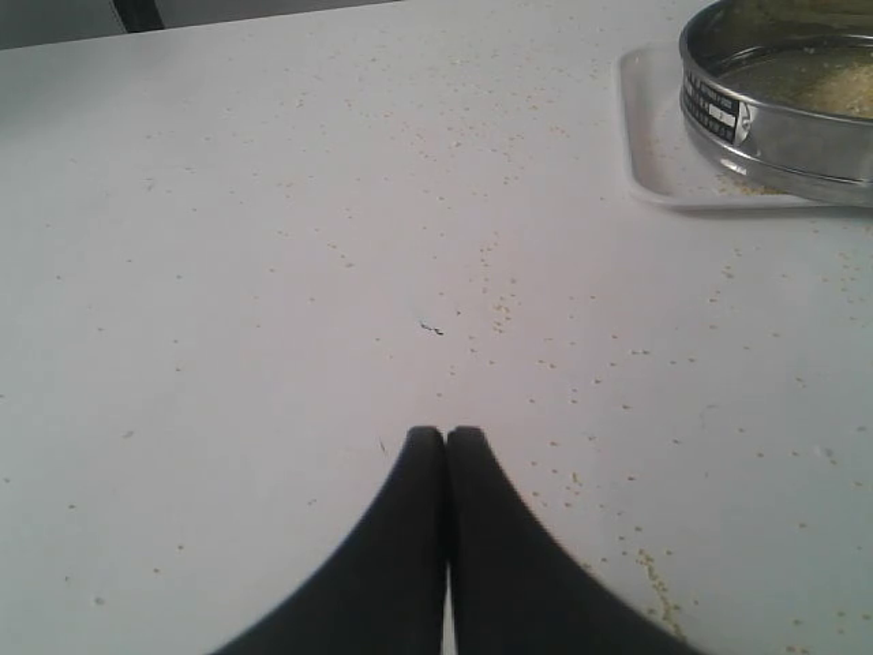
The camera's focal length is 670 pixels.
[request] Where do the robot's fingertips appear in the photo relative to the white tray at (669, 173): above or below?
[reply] below
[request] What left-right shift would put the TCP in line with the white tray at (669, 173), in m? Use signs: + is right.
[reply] +0.138
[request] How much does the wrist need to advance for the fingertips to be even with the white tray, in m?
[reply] 0.302
